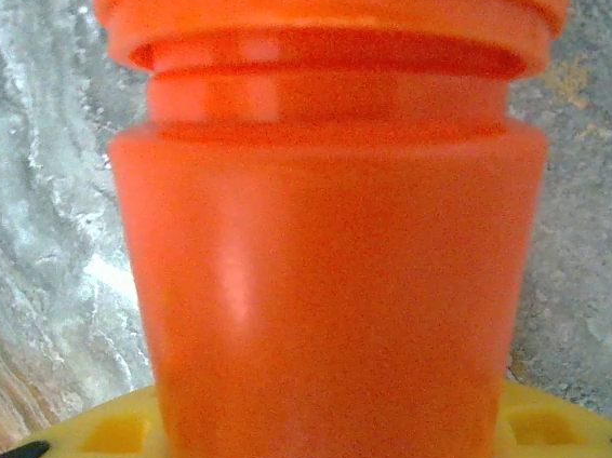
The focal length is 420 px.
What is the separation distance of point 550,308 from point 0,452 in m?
0.16

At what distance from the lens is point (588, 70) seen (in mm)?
72

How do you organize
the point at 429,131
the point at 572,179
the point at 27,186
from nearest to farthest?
the point at 429,131 < the point at 572,179 < the point at 27,186

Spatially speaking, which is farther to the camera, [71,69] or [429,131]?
[71,69]

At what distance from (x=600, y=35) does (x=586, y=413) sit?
0.06 metres

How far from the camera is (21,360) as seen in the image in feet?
0.38

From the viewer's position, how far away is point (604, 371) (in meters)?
0.09

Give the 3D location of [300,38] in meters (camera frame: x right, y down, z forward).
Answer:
(-0.001, -0.020, 0.043)

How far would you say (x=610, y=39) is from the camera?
0.07 meters

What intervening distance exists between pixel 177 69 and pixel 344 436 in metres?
0.05

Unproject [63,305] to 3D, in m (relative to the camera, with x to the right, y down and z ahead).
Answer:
(-0.062, 0.019, 0.109)

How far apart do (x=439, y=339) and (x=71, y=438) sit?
0.06m

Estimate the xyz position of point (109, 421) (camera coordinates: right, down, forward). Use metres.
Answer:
(-0.032, 0.032, 0.069)

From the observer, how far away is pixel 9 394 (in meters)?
0.12

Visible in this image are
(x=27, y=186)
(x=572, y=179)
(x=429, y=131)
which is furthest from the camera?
(x=27, y=186)

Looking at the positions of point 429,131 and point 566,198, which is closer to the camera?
point 429,131

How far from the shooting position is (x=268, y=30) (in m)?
0.04

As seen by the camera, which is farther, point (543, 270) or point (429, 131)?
point (543, 270)

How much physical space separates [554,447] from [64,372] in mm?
116

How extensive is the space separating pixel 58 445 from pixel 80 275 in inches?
1.95

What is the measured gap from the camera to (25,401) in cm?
12.1

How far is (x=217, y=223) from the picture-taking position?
1.77 inches

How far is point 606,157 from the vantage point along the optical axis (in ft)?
0.24
